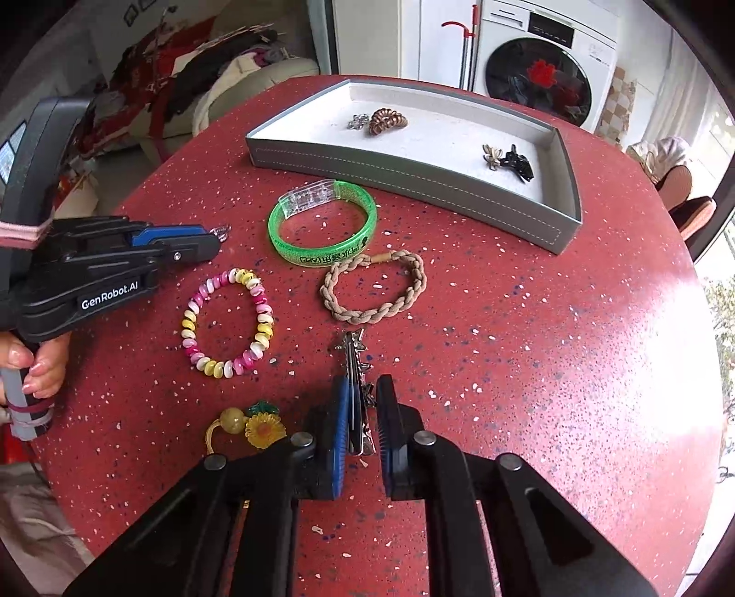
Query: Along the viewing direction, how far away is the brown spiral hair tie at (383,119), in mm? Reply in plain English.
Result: The depth is 246 mm.
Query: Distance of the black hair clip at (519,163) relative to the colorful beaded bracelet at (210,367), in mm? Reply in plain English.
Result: Straight line: 292 mm.
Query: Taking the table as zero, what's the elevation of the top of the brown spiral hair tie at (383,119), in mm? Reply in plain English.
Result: Its top is 22 mm up.
